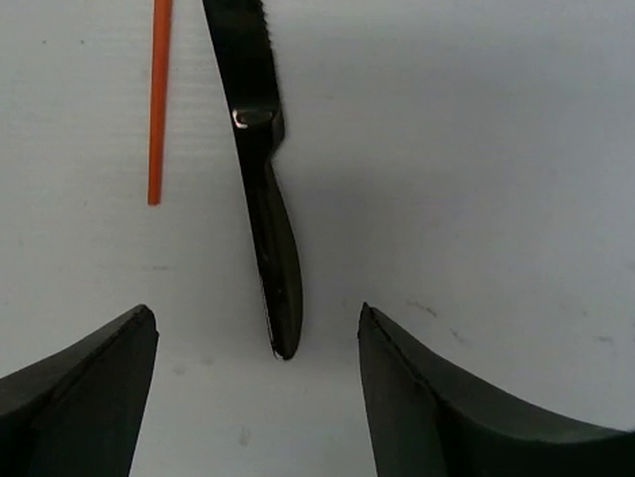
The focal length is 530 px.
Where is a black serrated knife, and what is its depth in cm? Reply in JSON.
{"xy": [259, 140], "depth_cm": 19.7}
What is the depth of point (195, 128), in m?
0.199
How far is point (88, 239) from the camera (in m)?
0.224
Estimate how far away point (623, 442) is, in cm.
4.1
